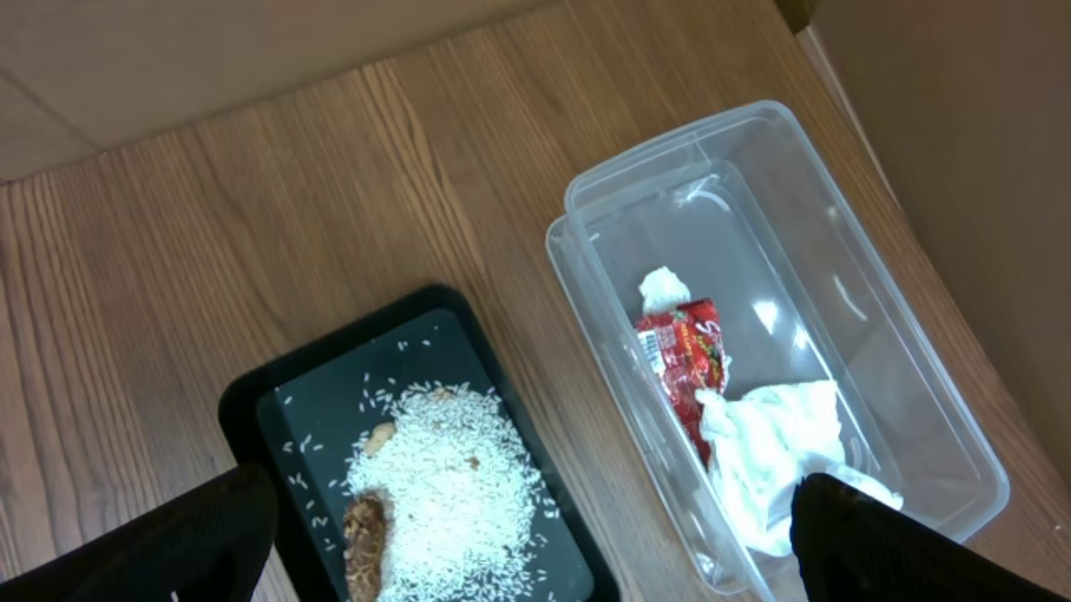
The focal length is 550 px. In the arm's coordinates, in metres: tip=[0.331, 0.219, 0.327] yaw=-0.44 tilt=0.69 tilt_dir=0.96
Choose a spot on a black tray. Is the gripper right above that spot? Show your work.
Black tray: at (295, 400)
Spot straight below the gripper: (473, 441)
Error right in the picture ~ -0.133 m
Error up in the picture ~ 0.028 m
Picture right, in the arm's axes = (cos(yaw), sin(yaw)) = (cos(-0.44), sin(-0.44)) = (0.905, -0.426)
Picture up, in the arm's axes = (-sin(yaw), cos(yaw)) = (0.426, 0.905)
Move = error right * picture right + error up * picture up = -0.133 * (0.905, -0.426) + 0.028 * (0.426, 0.905) = (-0.108, 0.082) m
Goal = tip + move = (0.331, 0.219) + (-0.108, 0.082) = (0.223, 0.301) m
Length of the move = sqrt((-0.108)**2 + 0.082**2) = 0.136 m
Lined up (within 0.02 m)? 0.136 >= 0.02, so no
